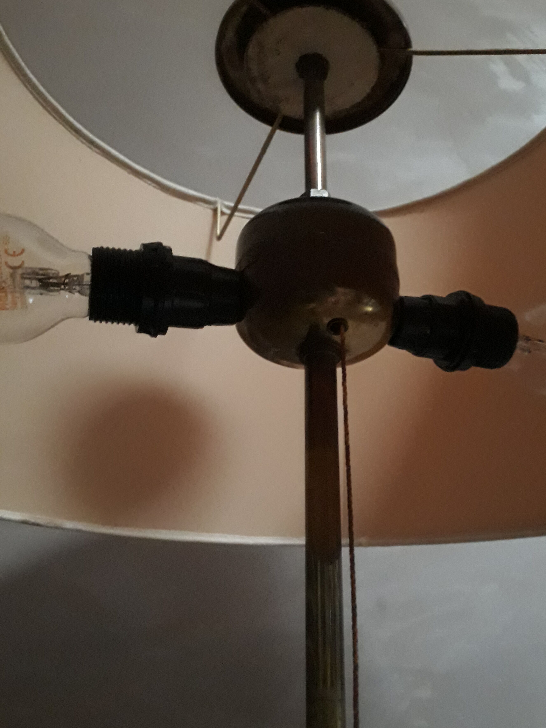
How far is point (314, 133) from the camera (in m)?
0.298
